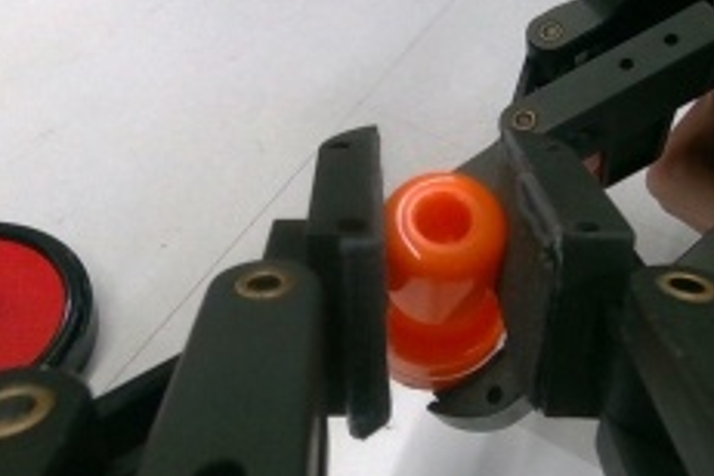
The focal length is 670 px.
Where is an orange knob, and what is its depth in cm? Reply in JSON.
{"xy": [443, 217], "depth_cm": 10.3}
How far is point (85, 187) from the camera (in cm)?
23.2
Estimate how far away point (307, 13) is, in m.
0.319
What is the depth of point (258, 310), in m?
0.071
